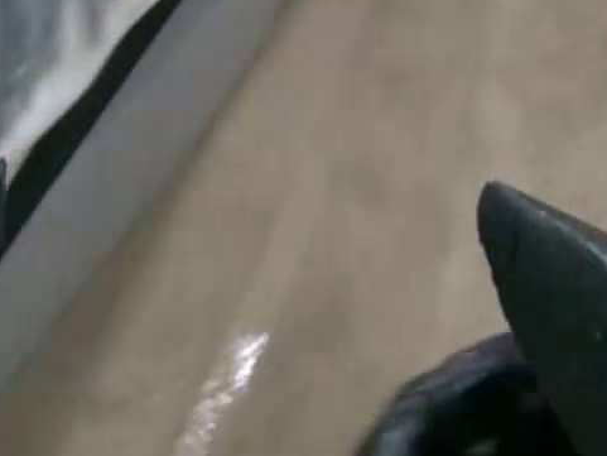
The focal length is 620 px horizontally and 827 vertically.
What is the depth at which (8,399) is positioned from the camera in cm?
59.7

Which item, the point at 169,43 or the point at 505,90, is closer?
the point at 169,43

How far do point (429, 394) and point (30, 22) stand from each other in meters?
0.269

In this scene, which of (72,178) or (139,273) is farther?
(139,273)

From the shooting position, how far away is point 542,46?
1122 millimetres

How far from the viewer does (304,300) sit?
741 mm

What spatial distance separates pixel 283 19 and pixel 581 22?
54.0cm

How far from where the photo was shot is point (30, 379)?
24.23 inches

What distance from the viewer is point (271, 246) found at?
0.773m

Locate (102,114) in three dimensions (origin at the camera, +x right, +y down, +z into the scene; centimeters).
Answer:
(-18.3, -7.8, 53.7)

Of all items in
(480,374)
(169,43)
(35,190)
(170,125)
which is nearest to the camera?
(480,374)

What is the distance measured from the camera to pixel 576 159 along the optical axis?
0.972 metres

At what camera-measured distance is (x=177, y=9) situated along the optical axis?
619mm

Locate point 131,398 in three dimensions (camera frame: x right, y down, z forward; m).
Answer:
(-0.181, 0.135, 0.631)

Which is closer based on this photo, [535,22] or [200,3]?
[200,3]

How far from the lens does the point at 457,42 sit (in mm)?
1085

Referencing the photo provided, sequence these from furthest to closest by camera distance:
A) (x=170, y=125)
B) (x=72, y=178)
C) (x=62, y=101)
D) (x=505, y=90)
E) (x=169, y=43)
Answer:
(x=505, y=90) > (x=170, y=125) > (x=169, y=43) > (x=72, y=178) > (x=62, y=101)

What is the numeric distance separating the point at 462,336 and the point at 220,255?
11.40 inches

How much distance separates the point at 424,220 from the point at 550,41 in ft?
1.476

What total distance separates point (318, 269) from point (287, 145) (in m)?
0.168

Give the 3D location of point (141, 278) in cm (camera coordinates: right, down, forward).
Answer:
(-19.3, 4.5, 71.4)

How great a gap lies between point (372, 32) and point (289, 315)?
479 mm

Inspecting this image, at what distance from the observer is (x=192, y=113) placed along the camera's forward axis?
0.774m
